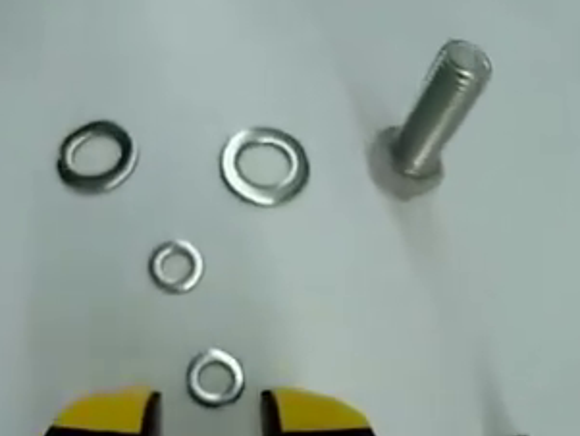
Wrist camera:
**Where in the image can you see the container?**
The camera can't see the container from here.

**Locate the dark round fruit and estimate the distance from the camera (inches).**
I can't spot any dark round fruit.

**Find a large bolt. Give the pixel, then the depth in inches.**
(430, 120), 5.3 inches

